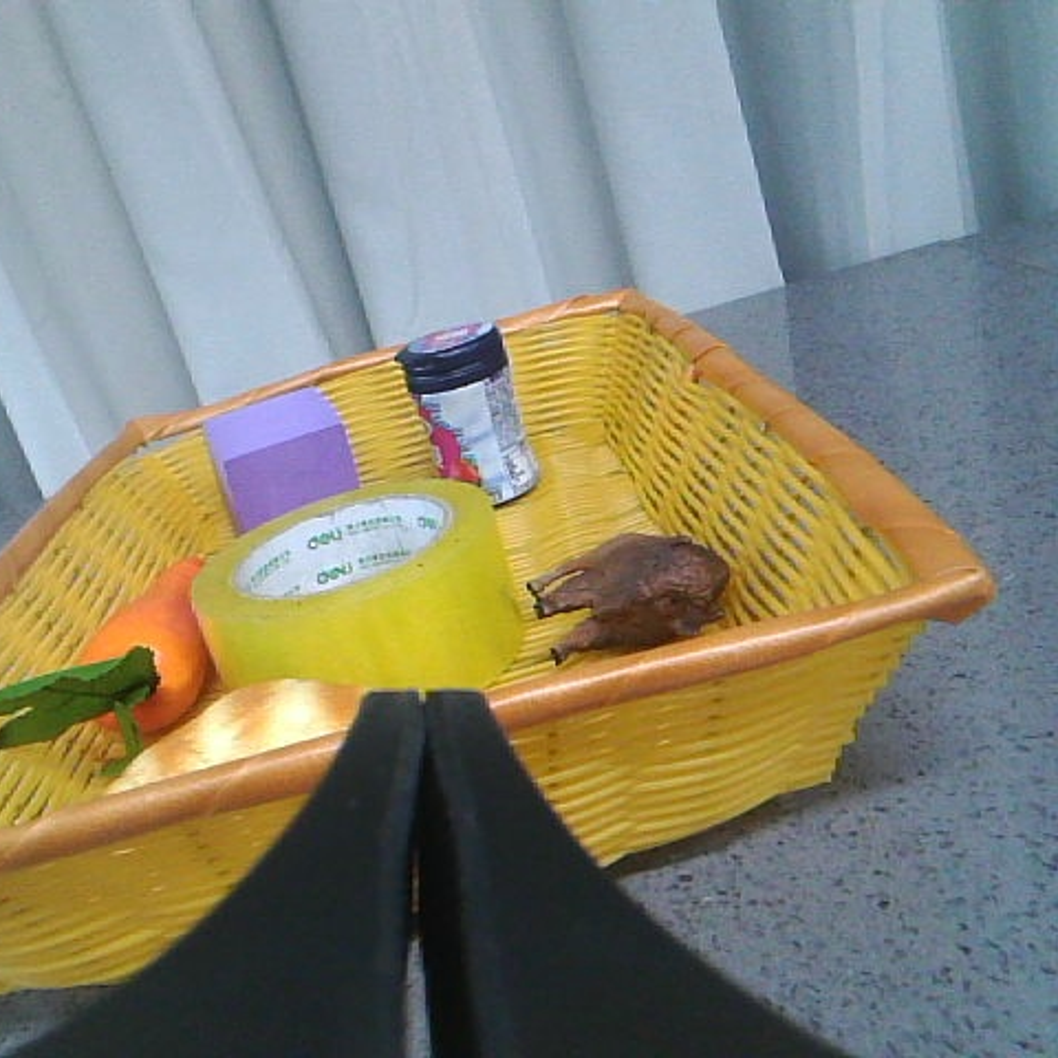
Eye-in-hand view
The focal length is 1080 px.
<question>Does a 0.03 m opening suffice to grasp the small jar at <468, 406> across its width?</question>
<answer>no</answer>
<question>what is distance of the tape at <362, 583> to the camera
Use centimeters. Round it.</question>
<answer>34 cm</answer>
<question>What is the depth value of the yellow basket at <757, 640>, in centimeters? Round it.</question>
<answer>21 cm</answer>
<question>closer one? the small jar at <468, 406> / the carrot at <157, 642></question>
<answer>the carrot</answer>
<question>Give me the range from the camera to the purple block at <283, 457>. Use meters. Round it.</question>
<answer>0.48 m</answer>
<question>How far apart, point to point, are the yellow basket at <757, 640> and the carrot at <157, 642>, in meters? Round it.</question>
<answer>0.23 m</answer>
